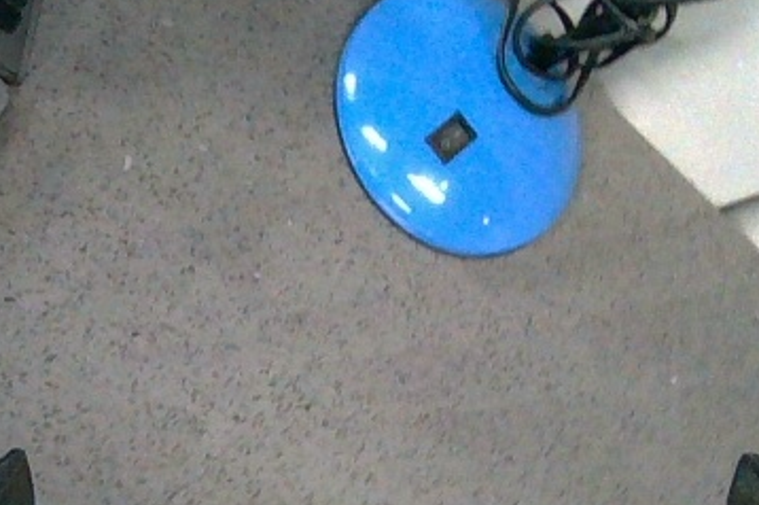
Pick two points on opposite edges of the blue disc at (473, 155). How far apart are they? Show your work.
Real size ≈ 13.5 cm
Opposite edges: (372, 6), (531, 240)
Size in pixels = √((531 - 372)² + (240 - 6)²) = 283 px
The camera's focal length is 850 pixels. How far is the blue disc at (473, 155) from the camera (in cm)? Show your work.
Depth = focal length × real size / size in pixels = 850 × 13.5 / 283 = 40.5 cm
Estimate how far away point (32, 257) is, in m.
0.322
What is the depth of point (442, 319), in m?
0.395
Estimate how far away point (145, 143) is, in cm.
34.9
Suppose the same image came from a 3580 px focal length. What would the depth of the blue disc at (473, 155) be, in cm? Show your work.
Depth = focal length × real size / size in pixels = 3580 × 13.5 / 283 = 170.8 cm
